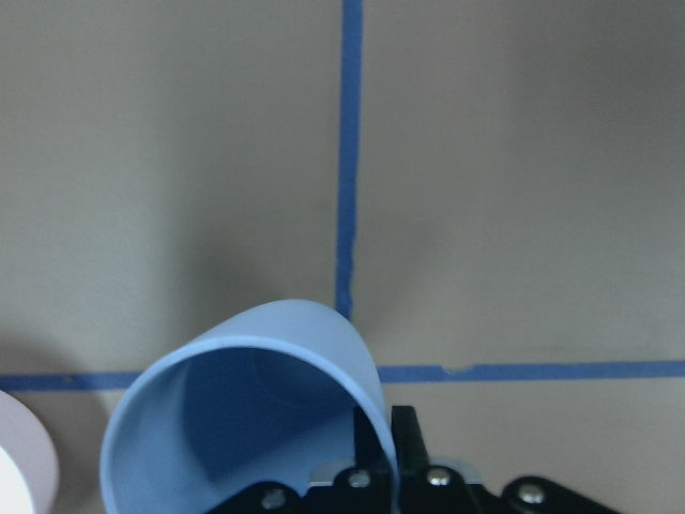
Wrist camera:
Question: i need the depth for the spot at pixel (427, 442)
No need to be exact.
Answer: The camera is 28 centimeters from the spot at pixel (427, 442).

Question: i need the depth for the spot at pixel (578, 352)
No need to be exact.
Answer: The camera is 27 centimeters from the spot at pixel (578, 352).

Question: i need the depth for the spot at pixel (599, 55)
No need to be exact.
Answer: The camera is 24 centimeters from the spot at pixel (599, 55).

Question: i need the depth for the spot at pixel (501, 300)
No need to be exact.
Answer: The camera is 26 centimeters from the spot at pixel (501, 300).

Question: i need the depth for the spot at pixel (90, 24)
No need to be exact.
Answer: The camera is 22 centimeters from the spot at pixel (90, 24).

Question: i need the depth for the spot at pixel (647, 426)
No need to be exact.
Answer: The camera is 28 centimeters from the spot at pixel (647, 426).

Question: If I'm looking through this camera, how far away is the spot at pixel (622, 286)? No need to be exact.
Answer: 26 centimeters or so.

